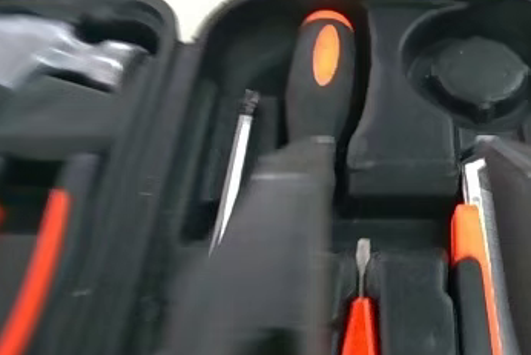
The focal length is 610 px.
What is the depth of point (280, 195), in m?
0.076
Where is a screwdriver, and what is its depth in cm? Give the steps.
Location: (323, 62)
Endpoints: (289, 72), (352, 82)
Size in the image = sqrt((352 - 289)^2 + (82 - 72)^2) = 64 px
Actual size: about 2.3 cm
Depth = focal length * actual size / size in the image = 610 * 2.3 / 64 = 21.9 cm
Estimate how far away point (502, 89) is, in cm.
21.2
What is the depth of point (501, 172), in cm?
8.7
